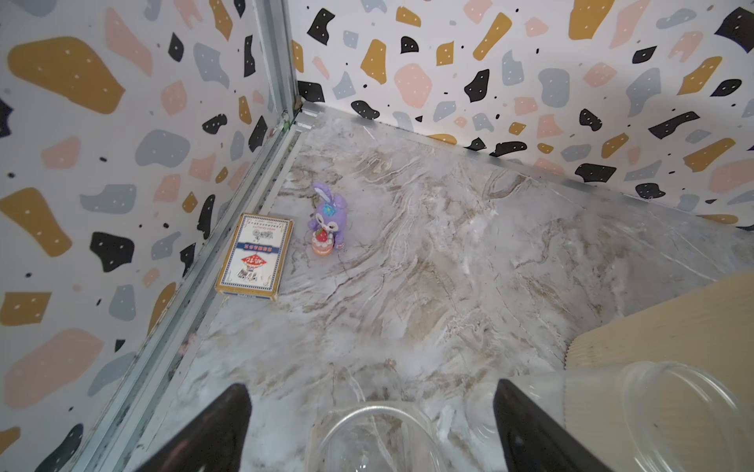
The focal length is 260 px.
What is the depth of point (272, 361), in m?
0.26
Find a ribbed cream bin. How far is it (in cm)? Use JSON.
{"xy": [673, 319], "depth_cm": 20.0}
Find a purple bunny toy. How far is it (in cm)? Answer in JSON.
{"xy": [326, 222], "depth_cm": 29.1}
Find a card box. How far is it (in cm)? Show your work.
Position in the image: (256, 254)
Endpoints: (245, 295), (263, 216)
Size in pixels = √((263 − 245)² + (295 − 216)²) = 81 px
Actual size ≈ 8.8 cm
Distance = focal length × actual size ÷ size in pixels = 260 × 8.8 ÷ 81 = 28.2 cm
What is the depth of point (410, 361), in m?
0.28
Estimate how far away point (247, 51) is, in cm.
34.7
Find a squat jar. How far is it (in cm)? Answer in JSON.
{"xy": [374, 433], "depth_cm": 24.5}
